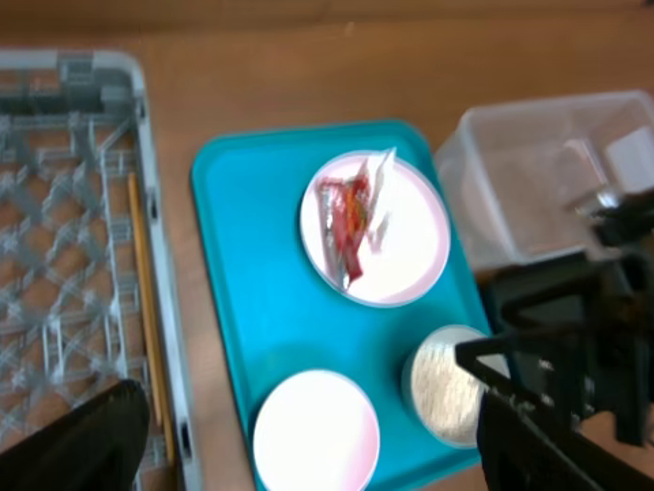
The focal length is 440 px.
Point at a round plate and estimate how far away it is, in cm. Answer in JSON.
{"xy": [318, 428], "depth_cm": 43.0}
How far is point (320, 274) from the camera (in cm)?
47.9
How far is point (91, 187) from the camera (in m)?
0.443
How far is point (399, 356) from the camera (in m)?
0.496
